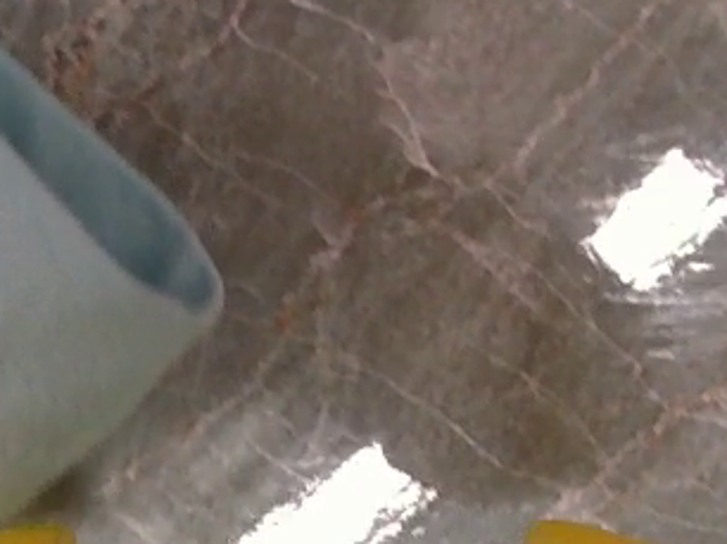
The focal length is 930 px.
Input: Say how far the point at column 238, row 115 is from the point at column 637, row 319. [millimetres] Just the number.
Output: 47
Input: What's the camera depth reading for the point at column 637, row 319, in millimetres? Just the number.
Output: 100
Input: Based on this photo, what's the distance between the point at column 666, row 348 and the point at column 481, row 538, in millimetres? Just the number.
Output: 30
Input: Give me the direct distance from the point at column 207, row 252 to the point at column 326, row 176. [millimetres] Just the number.
Output: 14
Input: distance from camera to the point at column 666, row 348, in millimetres? Just the number.
Output: 101
